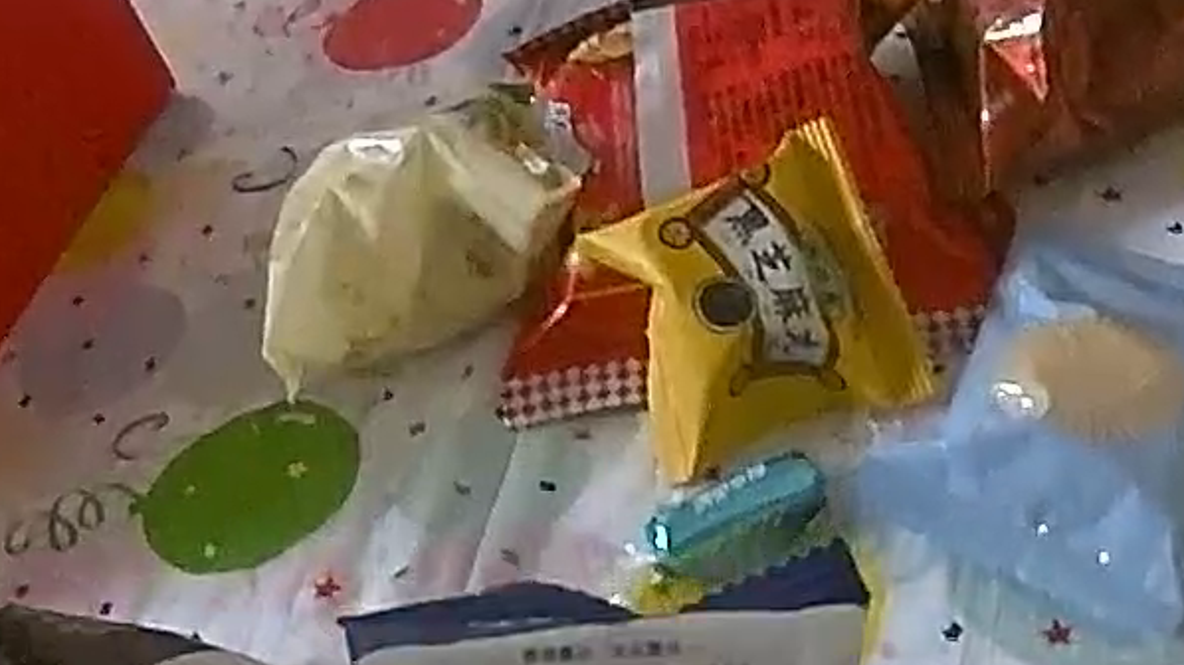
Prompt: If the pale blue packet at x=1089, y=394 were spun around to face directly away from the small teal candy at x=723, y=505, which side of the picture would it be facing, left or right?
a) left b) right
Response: b)

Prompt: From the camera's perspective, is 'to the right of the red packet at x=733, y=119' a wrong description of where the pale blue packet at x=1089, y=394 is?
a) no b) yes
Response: a)

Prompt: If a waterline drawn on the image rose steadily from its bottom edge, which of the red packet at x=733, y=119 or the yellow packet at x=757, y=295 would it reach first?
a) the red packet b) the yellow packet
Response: b)

